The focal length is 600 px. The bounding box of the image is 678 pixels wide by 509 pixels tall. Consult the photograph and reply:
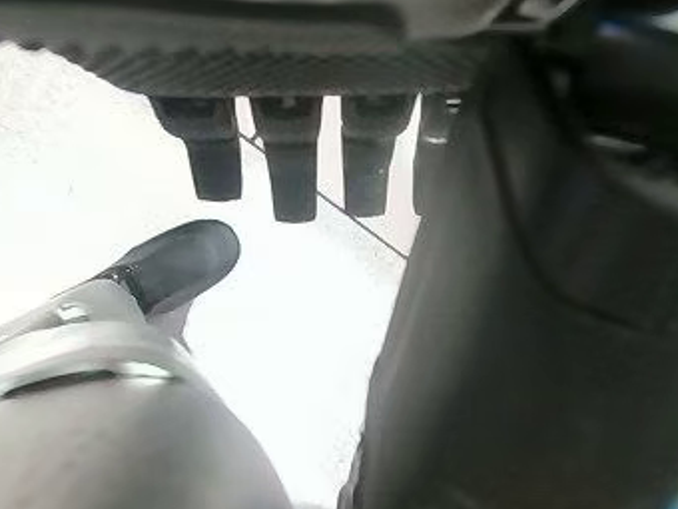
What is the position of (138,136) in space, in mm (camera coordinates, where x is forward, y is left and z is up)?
(618, 200, 117)

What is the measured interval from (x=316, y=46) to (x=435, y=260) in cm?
2.6

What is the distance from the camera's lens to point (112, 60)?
7.2 centimetres

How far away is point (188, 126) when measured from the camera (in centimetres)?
11.6

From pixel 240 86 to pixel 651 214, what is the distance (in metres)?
0.054

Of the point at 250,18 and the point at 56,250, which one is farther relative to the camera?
the point at 56,250

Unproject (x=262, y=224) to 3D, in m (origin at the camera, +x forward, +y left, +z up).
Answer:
(0.666, 0.084, 0.032)

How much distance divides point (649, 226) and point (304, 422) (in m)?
0.667

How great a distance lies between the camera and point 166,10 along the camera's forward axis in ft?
0.193

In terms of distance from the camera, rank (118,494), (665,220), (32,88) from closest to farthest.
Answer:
(665,220) → (118,494) → (32,88)

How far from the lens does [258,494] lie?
0.123 m

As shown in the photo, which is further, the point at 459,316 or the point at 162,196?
the point at 162,196

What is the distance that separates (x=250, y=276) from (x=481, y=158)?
621 millimetres

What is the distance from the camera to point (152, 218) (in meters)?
0.621

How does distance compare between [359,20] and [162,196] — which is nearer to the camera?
[359,20]

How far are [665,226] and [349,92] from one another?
1.80 inches

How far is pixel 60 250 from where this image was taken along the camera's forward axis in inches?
23.55

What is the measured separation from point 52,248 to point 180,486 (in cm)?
53.8

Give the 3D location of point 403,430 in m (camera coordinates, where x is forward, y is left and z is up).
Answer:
(0.067, -0.007, -0.020)

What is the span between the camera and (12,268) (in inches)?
23.09

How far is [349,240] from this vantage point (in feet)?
2.276

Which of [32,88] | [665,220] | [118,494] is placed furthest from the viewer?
[32,88]

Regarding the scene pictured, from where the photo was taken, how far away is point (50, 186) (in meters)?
0.596
